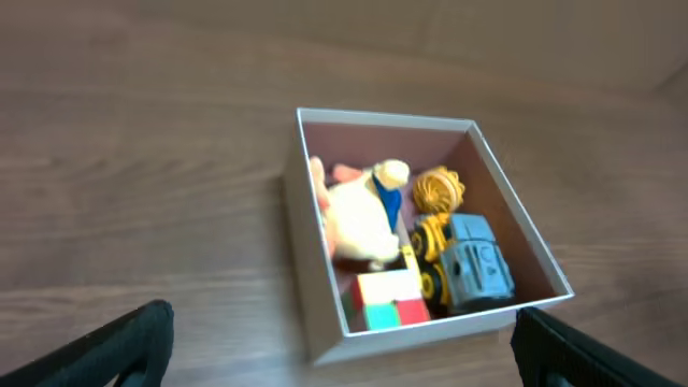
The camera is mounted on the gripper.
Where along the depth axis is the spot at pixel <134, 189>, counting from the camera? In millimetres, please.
roughly 313mm
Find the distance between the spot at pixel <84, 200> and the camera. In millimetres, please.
roughly 294mm
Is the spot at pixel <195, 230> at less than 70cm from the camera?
yes
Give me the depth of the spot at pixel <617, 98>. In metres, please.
roughly 0.739m
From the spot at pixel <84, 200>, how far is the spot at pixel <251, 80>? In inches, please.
roughly 9.2in
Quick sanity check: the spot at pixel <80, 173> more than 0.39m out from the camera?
no
